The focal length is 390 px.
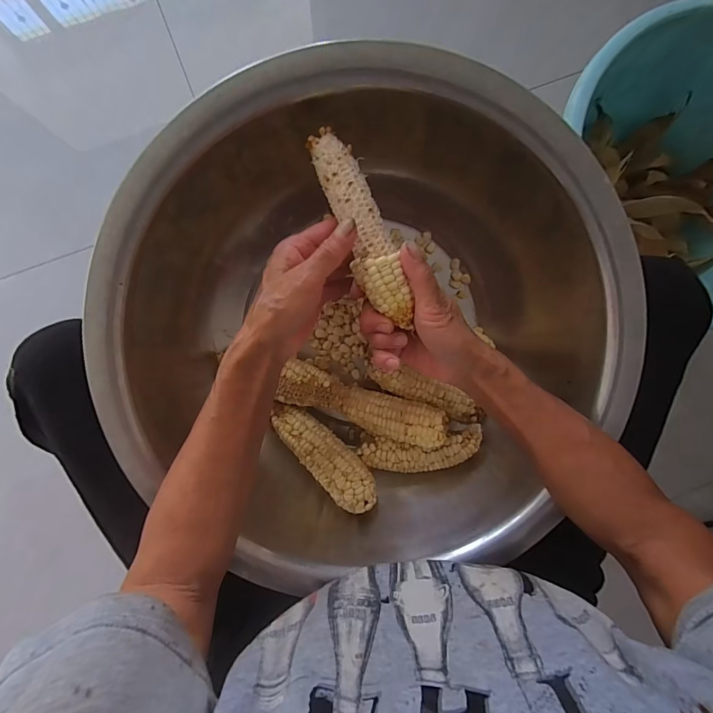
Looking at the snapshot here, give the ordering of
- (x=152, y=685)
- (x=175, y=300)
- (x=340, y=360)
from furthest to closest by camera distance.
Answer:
(x=340, y=360) > (x=175, y=300) > (x=152, y=685)

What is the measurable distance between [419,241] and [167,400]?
0.284m

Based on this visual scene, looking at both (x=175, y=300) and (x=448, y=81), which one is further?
(x=175, y=300)

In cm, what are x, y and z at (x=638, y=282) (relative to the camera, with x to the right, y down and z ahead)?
(22.2, -5.8, 30.8)

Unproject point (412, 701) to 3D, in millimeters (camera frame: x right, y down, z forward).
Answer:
(30, 184, 210)

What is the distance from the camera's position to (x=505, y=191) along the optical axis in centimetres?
35.2

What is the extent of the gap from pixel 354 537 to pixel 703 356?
2.549 ft

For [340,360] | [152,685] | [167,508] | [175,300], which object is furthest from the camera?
[340,360]

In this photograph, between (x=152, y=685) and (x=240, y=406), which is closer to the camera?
(x=152, y=685)

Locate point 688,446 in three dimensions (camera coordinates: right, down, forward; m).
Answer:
(0.651, 0.175, 0.767)

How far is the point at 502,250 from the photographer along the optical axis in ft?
1.216

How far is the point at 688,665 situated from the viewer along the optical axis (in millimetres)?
191

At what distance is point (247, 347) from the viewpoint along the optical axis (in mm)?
278

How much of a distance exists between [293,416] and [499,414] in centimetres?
19.5

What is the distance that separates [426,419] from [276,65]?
0.298m

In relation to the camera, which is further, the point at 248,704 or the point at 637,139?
the point at 637,139

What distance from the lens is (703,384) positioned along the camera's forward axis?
744mm

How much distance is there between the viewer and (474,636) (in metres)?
0.250

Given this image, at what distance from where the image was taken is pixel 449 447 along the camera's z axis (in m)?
0.388

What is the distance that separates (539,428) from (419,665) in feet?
0.592

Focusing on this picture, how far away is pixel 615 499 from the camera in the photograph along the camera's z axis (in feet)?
0.921

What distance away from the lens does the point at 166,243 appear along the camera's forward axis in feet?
1.017

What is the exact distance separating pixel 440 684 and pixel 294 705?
0.081 meters
